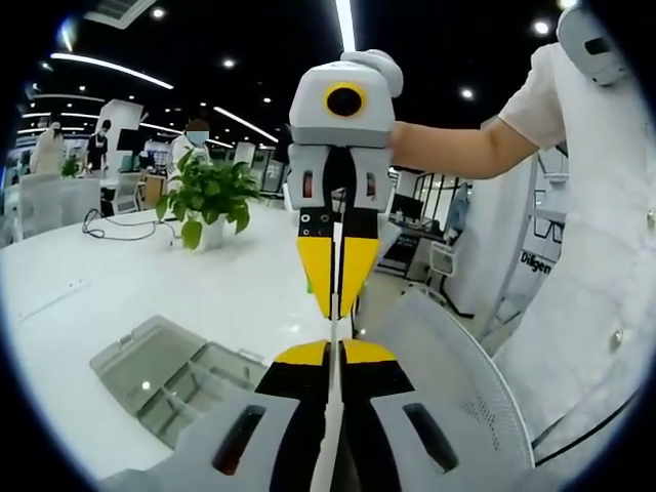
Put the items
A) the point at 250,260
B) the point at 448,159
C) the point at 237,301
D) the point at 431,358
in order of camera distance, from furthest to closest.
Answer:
1. the point at 250,260
2. the point at 237,301
3. the point at 448,159
4. the point at 431,358

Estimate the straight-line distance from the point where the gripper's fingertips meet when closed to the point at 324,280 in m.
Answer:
0.040

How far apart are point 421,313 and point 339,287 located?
215 mm

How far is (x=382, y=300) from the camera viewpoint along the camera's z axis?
217.7cm

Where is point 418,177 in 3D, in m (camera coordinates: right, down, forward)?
(2.010, -1.568, 4.615)

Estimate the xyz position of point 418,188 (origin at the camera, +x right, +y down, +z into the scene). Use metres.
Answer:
(1.999, -1.320, 4.639)

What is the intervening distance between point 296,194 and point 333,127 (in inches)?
2.14

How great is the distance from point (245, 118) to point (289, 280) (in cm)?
512.1

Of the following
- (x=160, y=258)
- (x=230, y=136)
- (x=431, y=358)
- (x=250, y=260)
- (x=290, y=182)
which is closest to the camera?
(x=290, y=182)

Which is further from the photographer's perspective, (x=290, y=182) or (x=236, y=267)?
(x=236, y=267)

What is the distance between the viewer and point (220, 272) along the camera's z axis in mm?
508

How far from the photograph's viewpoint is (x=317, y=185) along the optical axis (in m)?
0.141

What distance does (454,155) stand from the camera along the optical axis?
0.817ft

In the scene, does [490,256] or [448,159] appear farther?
[490,256]

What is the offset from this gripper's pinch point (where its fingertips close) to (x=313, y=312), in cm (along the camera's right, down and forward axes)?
(-4.6, 8.7, 33.3)

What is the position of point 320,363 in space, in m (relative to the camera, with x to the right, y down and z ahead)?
(-0.005, 0.050, 0.081)

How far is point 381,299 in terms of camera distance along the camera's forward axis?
2.192 meters

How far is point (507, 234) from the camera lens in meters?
1.570

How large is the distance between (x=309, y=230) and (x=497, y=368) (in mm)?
217

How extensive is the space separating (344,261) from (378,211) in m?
0.041

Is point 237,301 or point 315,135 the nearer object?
point 315,135

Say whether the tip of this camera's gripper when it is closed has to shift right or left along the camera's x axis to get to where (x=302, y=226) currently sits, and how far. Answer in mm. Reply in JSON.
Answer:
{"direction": "left", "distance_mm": 21}

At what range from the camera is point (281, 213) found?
5.286 feet

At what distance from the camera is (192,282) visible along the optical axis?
1.381 ft

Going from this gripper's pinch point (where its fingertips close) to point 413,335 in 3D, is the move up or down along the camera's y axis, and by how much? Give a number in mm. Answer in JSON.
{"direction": "down", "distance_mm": 66}

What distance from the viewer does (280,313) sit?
0.417 metres

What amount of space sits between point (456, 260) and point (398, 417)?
260.9 centimetres
